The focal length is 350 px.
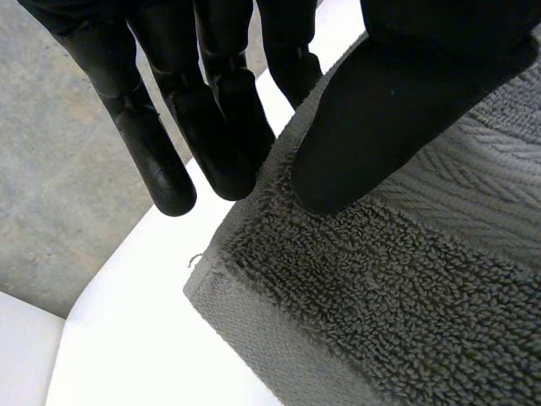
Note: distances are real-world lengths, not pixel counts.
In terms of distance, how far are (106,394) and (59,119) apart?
0.348 metres

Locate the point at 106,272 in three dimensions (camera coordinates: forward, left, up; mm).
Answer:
(474, 226, -96)

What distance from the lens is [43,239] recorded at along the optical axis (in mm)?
473

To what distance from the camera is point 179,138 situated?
0.507 meters

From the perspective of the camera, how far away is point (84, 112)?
455 millimetres

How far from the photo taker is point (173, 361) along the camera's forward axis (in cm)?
22.3

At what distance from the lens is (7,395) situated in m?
0.334

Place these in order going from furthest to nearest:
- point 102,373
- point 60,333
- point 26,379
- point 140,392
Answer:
point 60,333 > point 26,379 > point 102,373 > point 140,392

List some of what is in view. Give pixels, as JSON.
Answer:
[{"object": "towel", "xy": [413, 298]}]

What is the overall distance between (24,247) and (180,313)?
341mm

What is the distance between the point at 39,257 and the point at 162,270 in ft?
0.853

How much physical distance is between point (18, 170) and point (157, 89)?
0.207 meters

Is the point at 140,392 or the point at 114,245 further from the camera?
the point at 114,245

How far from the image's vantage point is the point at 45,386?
1.208ft

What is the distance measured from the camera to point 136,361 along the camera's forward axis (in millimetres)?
258

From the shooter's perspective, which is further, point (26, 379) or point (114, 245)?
point (114, 245)

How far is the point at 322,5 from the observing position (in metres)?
0.526

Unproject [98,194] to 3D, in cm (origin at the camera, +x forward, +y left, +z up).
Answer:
(48.7, 24.2, 1.2)
